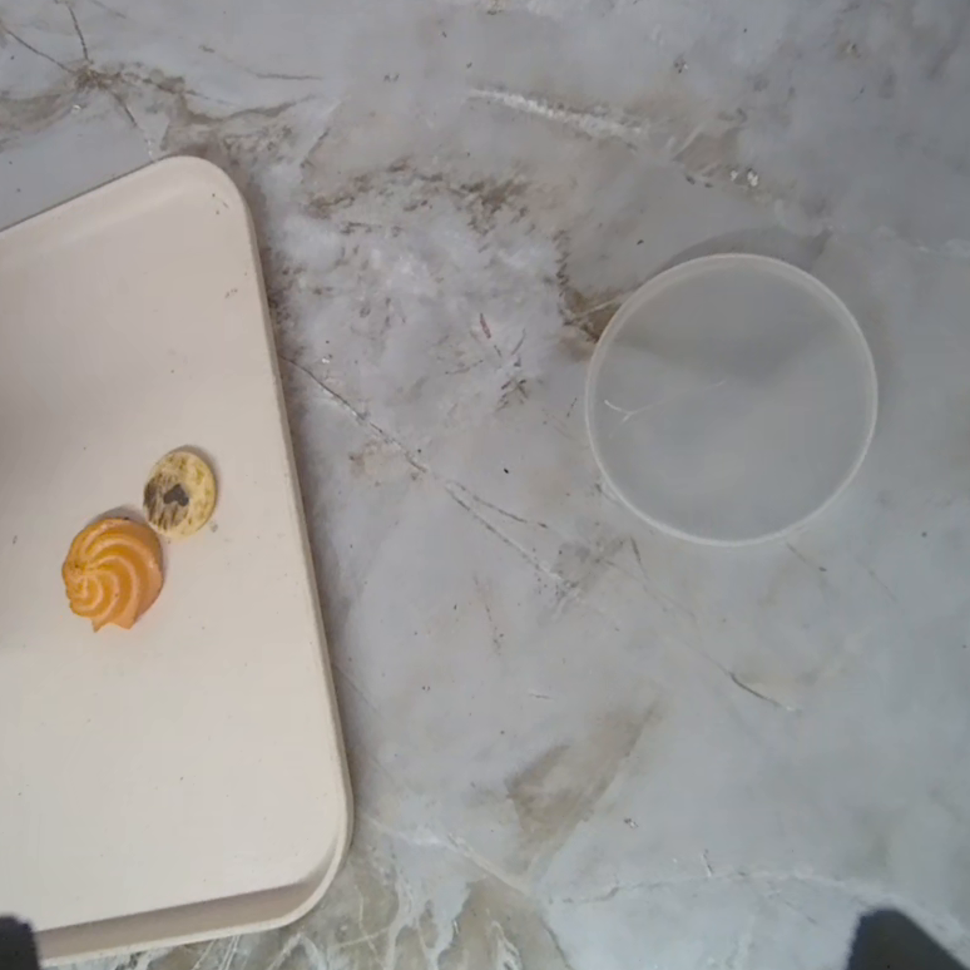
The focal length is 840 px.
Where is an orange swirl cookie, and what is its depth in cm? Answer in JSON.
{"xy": [117, 550], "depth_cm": 31.9}
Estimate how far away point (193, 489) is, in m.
0.32
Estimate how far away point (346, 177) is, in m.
0.32
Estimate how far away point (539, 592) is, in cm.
27.7
